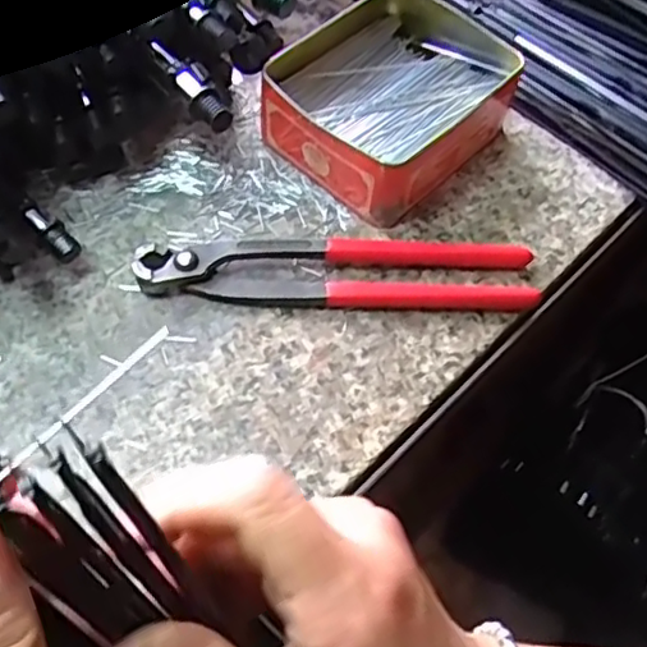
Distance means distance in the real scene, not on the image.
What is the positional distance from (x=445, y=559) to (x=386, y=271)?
77.1 centimetres

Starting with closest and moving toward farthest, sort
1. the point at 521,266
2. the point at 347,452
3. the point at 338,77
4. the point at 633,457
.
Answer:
the point at 347,452 < the point at 521,266 < the point at 338,77 < the point at 633,457

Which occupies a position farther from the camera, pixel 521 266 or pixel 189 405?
pixel 521 266

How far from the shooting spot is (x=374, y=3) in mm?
427

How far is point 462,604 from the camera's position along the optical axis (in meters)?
1.040

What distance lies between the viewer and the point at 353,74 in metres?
0.418

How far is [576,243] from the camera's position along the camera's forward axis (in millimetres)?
395

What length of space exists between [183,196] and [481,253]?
160mm

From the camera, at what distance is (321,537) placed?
0.535 ft

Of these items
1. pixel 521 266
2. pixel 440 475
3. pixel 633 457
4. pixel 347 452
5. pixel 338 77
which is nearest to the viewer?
pixel 347 452

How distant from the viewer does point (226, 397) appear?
341mm

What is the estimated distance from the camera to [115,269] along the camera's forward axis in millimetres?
372

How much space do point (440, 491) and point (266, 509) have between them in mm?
913

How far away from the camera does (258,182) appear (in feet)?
1.325

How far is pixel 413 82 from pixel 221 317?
0.177 metres

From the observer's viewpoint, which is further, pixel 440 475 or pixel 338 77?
pixel 440 475

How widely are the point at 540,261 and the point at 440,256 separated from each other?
2.18 inches

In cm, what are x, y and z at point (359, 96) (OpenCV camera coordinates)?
(2.0, -12.6, 41.0)

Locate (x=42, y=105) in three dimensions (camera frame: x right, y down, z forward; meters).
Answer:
(-0.140, -0.109, 0.371)

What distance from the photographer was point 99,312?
358 millimetres

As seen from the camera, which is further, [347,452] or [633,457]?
[633,457]

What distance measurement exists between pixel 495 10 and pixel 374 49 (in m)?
0.115

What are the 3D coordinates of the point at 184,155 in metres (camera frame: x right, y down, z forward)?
(-0.077, -0.093, 0.410)
